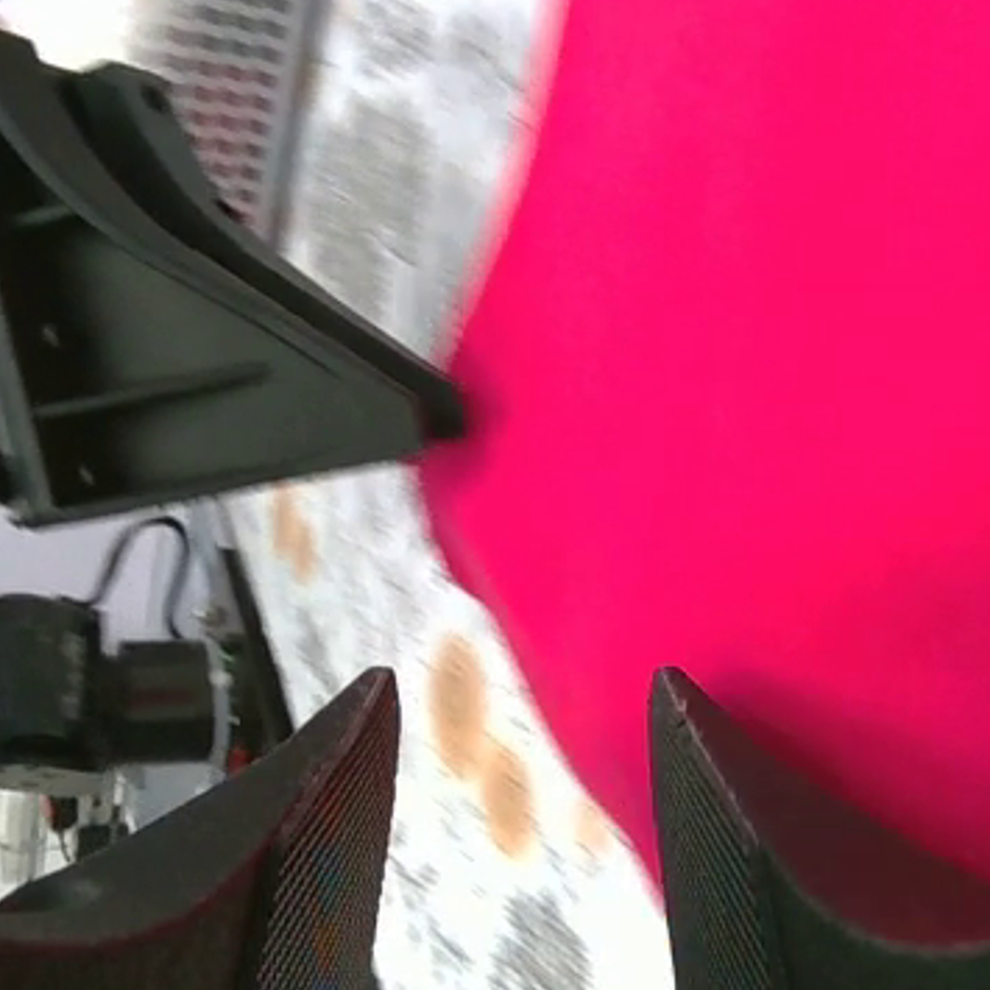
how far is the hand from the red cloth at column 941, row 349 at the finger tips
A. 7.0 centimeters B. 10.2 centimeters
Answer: A
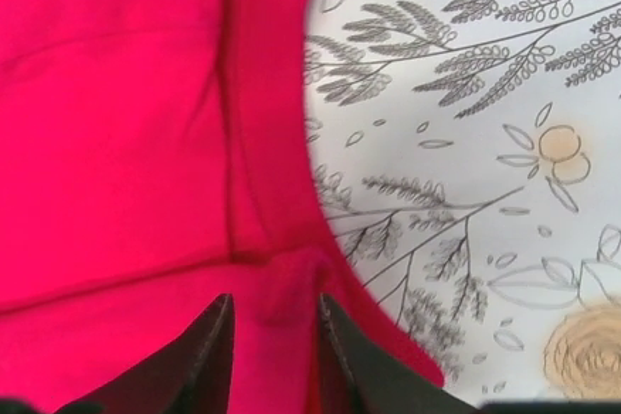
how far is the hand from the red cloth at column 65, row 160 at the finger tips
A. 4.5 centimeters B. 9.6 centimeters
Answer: B
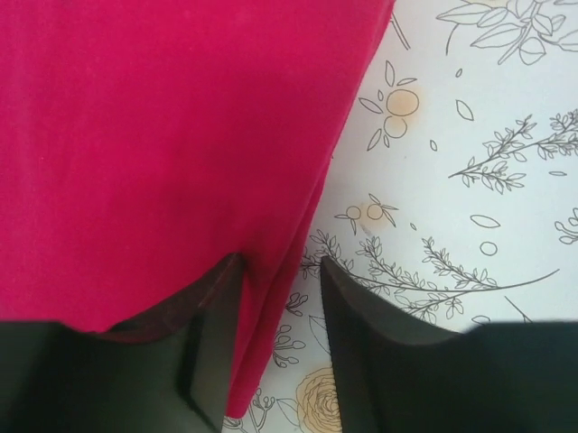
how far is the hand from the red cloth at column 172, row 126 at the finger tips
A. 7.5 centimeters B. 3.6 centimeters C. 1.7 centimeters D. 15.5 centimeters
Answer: A
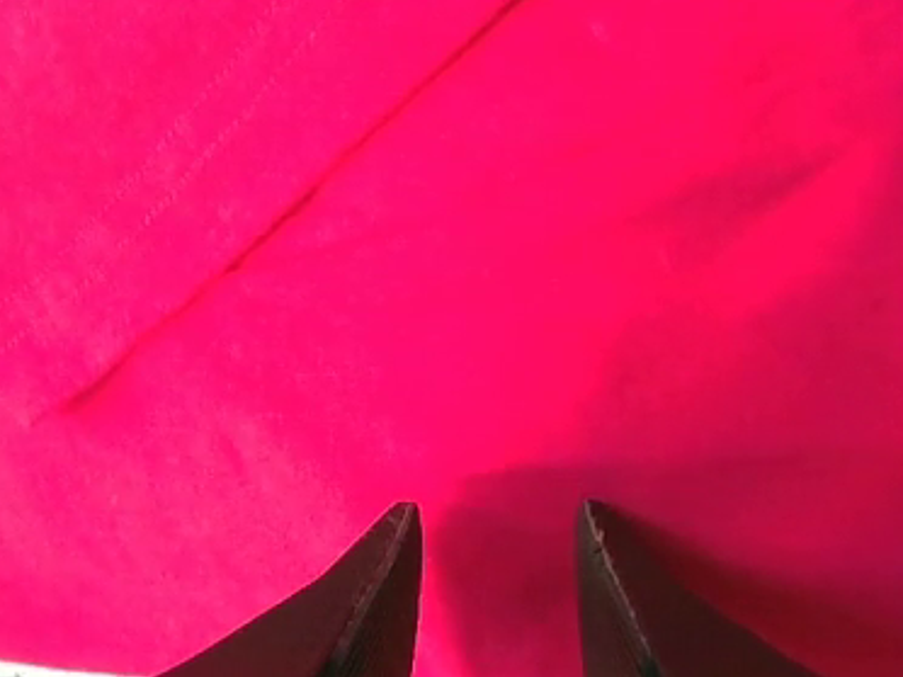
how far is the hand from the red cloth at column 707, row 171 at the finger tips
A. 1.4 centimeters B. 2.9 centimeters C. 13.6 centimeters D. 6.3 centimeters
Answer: D
